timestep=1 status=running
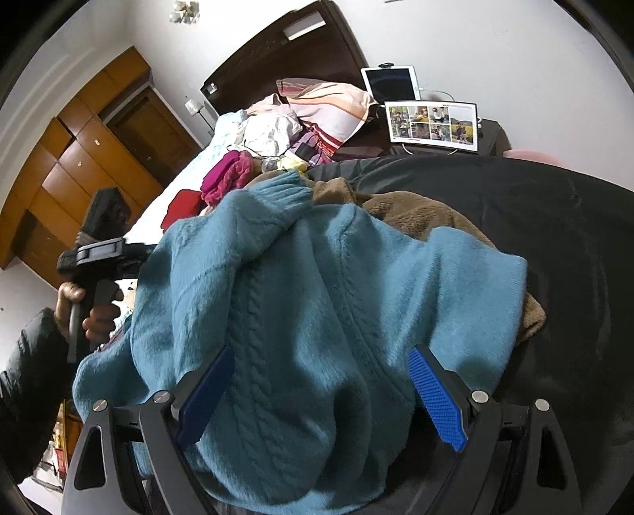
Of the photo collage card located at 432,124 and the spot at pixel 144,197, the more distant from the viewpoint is the spot at pixel 144,197.
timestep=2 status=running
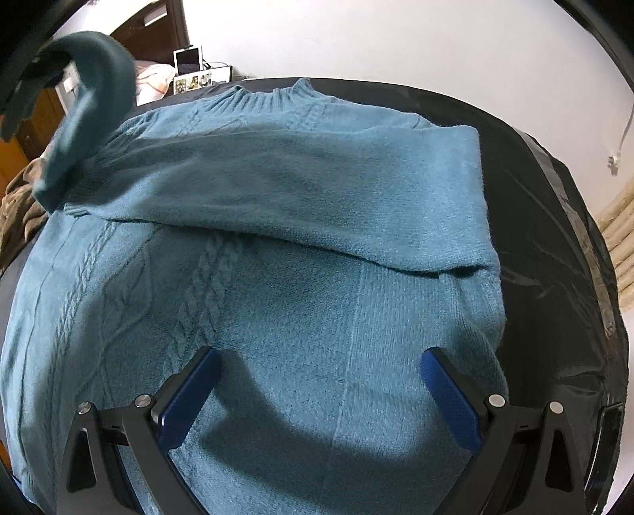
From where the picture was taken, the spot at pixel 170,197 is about 141 millimetres away.
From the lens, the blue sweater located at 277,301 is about 117 millimetres away.
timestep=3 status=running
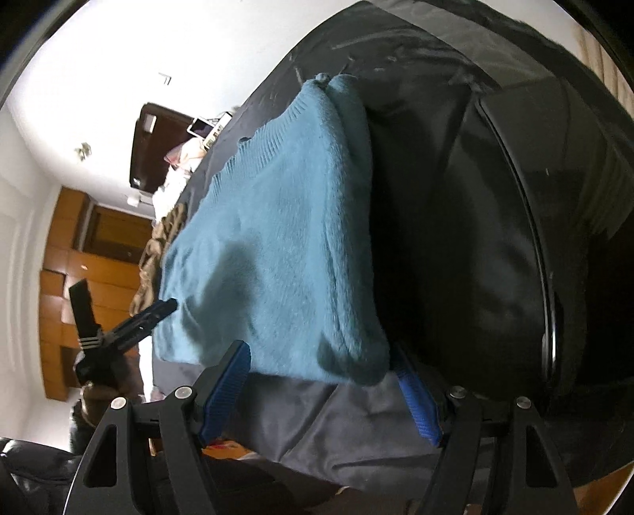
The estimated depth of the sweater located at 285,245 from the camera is 171 millimetres.
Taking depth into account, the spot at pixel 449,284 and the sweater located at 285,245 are 114 millimetres apart.
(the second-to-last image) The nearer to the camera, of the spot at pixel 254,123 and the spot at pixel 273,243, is the spot at pixel 273,243.
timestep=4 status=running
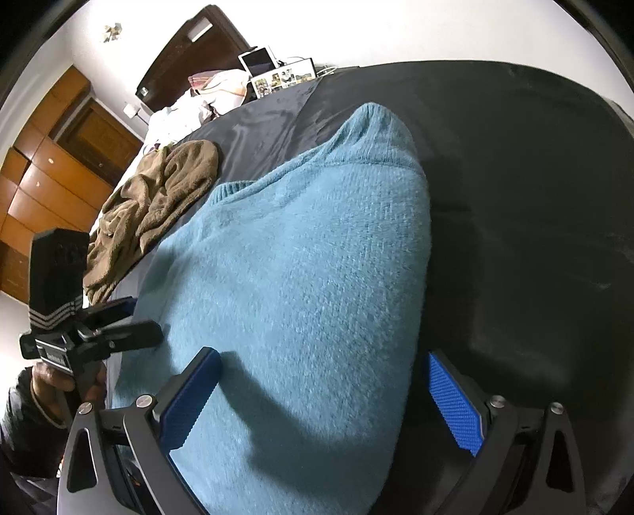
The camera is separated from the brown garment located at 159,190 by 349 millimetres.
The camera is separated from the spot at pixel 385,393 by 94 millimetres.
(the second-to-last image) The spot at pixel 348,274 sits 97 millimetres from the camera.
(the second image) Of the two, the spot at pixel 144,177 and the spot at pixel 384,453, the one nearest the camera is the spot at pixel 384,453.
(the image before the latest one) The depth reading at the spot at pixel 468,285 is 90 millimetres.
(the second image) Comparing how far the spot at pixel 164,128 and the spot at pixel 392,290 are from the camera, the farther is the spot at pixel 164,128.
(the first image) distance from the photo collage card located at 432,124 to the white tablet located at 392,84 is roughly 225 millimetres
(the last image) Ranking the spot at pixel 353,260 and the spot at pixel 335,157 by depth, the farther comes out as the spot at pixel 335,157.
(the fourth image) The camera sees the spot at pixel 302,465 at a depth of 84 millimetres.
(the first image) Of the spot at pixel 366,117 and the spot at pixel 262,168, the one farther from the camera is the spot at pixel 262,168.
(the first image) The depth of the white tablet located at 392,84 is 592 millimetres.
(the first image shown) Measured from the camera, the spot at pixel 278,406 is 114 millimetres away.
